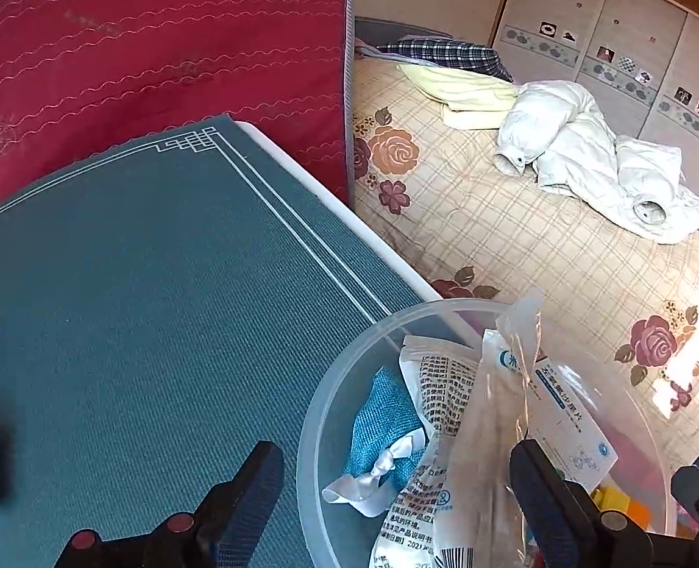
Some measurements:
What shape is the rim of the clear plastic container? The rim of the container is round.
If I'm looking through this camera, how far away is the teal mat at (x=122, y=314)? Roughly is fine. Close to 0.23 m.
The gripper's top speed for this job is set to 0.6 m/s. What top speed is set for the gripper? The gripper's top speed is set to 0.6 m/s.
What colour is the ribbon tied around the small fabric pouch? White
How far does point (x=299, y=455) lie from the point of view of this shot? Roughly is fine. Around 0.15 m.
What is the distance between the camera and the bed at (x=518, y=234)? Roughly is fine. Roughly 0.79 m.
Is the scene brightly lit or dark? The scene is brightly lit.
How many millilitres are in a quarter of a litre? 250 millilitres
